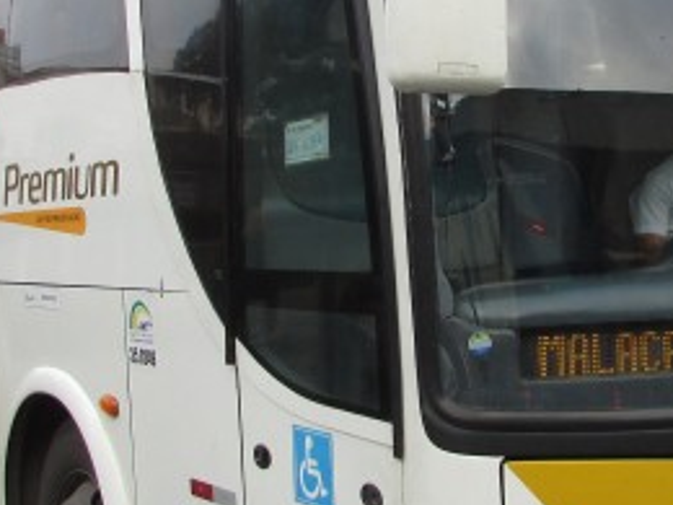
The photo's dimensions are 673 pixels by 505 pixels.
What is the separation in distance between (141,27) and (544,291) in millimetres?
1858

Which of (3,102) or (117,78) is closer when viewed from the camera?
(117,78)

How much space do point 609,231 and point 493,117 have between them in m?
0.39

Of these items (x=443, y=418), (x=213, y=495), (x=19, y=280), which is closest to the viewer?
(x=443, y=418)

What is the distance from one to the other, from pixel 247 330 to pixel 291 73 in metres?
0.71

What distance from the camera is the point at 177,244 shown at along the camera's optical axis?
3823 millimetres

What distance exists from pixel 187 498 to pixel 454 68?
191cm

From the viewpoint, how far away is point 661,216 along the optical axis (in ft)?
9.77

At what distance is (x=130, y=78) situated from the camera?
13.6 ft

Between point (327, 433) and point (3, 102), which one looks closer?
point (327, 433)

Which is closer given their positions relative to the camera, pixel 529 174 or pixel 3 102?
pixel 529 174

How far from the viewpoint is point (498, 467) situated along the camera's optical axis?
277 cm

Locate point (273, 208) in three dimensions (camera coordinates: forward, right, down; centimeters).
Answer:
(341, -17, -12)

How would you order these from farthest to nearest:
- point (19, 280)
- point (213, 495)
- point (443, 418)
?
point (19, 280), point (213, 495), point (443, 418)

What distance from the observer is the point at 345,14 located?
3063 millimetres

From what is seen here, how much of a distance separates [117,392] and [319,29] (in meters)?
1.66

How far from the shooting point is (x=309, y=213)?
3247 mm

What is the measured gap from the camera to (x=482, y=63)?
243 centimetres

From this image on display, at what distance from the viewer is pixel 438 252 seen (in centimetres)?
285

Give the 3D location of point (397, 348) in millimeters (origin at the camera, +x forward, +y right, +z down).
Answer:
(2883, 141, 218)

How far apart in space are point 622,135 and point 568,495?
0.88m

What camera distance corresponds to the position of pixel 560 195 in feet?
9.61

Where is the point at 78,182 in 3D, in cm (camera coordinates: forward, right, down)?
(453, -90, -25)
